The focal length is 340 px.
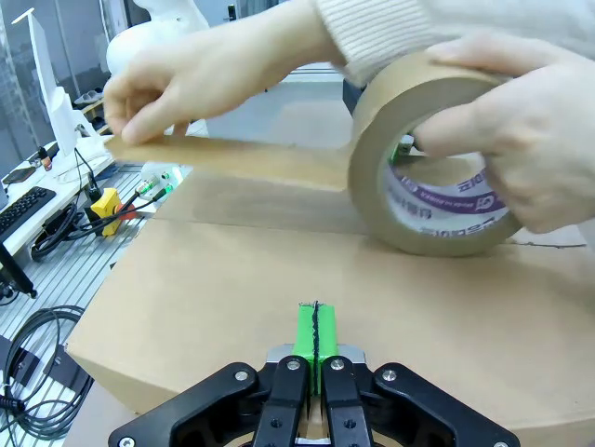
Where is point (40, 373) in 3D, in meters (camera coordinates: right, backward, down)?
(-0.420, -0.426, 0.236)

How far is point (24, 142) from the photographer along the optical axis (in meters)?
2.28

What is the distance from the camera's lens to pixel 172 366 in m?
0.16

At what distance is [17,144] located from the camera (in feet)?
7.21

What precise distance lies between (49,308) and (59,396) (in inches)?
7.69

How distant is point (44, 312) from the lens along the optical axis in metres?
0.52

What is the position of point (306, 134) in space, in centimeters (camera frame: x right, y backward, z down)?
(3.1, -60.8, -18.2)

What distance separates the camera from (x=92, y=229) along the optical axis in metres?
0.67

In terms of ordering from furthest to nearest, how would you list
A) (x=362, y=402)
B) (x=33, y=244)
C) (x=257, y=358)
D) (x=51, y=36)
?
1. (x=51, y=36)
2. (x=33, y=244)
3. (x=257, y=358)
4. (x=362, y=402)

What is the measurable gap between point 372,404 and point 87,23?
4385mm

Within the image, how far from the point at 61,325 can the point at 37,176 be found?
2.233 feet

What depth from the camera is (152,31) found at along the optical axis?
0.49 metres

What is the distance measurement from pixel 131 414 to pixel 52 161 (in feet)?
3.59

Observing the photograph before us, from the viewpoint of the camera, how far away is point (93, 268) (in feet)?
2.12

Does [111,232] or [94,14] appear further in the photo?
[94,14]

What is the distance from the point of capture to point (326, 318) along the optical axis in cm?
13.0

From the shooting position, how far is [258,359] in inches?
6.21

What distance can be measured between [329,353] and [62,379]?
518mm

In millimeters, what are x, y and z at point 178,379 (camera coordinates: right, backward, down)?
(-56, -155, 73)

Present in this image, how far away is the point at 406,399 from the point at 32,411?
0.57 m

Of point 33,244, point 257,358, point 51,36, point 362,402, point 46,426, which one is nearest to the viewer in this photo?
point 362,402

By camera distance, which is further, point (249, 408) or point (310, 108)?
point (310, 108)

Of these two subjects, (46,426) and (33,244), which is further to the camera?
(33,244)
